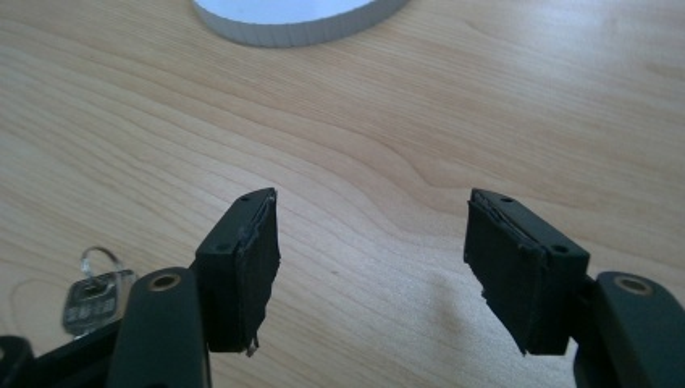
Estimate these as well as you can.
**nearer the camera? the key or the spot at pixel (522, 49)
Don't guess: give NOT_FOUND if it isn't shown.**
Closer: the key

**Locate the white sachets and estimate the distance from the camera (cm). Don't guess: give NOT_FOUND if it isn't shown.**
NOT_FOUND

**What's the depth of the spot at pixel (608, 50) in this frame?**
Its depth is about 18.1 centimeters.

